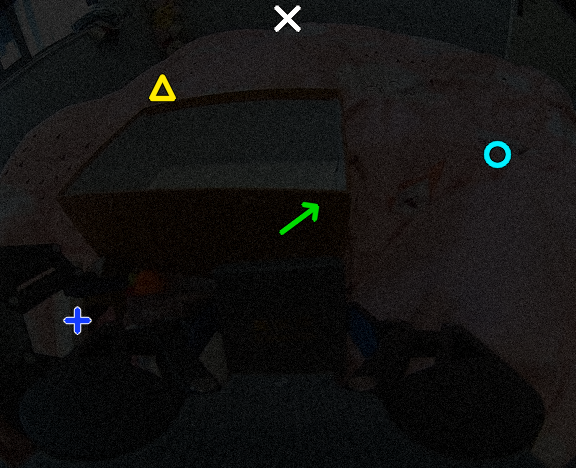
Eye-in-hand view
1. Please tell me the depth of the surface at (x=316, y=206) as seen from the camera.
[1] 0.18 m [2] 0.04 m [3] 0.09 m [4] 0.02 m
1
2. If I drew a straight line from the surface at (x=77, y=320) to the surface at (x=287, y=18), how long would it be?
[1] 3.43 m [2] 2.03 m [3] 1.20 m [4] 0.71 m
2
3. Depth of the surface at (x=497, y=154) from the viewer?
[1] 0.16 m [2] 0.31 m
2
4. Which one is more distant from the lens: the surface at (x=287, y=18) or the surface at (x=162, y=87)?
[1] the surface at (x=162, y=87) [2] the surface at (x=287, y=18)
2
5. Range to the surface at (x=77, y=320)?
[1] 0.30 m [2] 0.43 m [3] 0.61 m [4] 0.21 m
4
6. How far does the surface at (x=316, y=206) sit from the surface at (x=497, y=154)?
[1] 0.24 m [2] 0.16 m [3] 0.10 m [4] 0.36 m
4
